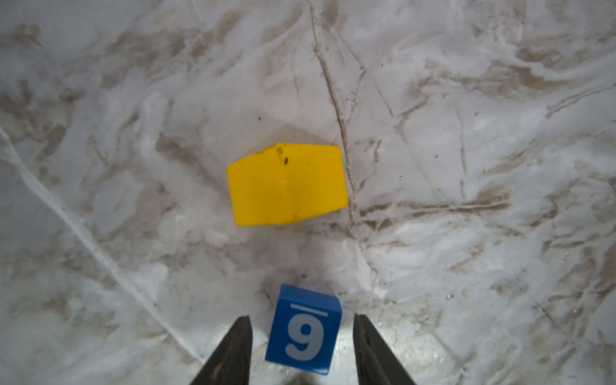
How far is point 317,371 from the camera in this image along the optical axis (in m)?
0.10

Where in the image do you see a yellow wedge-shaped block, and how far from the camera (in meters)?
(287,184), 0.088 meters

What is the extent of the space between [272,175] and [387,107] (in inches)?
2.79

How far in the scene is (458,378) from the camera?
0.12 metres

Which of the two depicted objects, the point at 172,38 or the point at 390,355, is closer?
the point at 390,355

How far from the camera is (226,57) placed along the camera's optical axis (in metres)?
0.12

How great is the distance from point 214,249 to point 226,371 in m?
0.06

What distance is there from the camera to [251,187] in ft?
0.33

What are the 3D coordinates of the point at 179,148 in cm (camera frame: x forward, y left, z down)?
(11.5, 6.5, -2.0)

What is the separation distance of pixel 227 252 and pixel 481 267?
13.3 cm

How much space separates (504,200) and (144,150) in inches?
7.37

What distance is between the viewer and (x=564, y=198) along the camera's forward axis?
0.399ft

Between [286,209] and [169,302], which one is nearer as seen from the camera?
[286,209]

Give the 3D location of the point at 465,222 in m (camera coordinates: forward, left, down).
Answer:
(0.120, -0.082, 0.015)

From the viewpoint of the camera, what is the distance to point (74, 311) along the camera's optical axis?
0.367 ft

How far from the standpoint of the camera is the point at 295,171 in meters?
0.09

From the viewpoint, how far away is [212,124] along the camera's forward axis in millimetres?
116

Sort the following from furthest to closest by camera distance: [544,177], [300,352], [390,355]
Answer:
[544,177]
[300,352]
[390,355]
